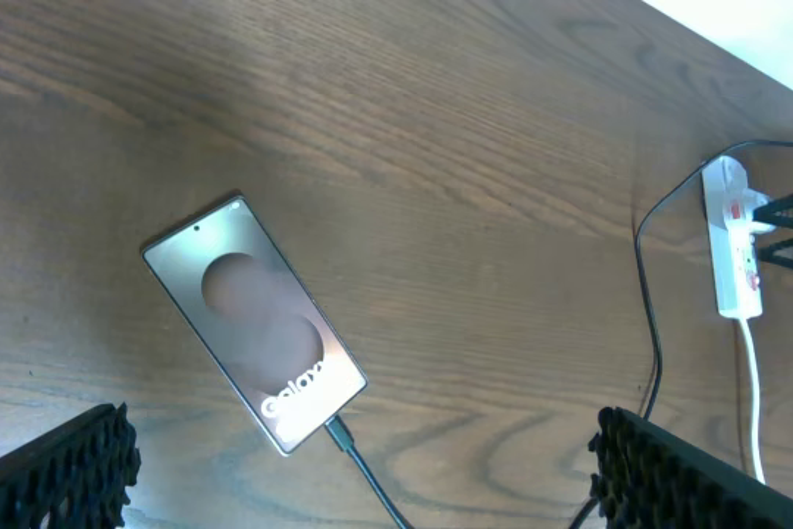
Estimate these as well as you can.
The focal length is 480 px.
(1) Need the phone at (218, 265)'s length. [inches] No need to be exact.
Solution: 6 in
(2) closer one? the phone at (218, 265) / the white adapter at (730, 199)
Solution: the phone
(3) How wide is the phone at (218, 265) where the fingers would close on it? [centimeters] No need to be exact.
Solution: 8 cm
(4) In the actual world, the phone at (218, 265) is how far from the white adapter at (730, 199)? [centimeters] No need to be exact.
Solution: 62 cm
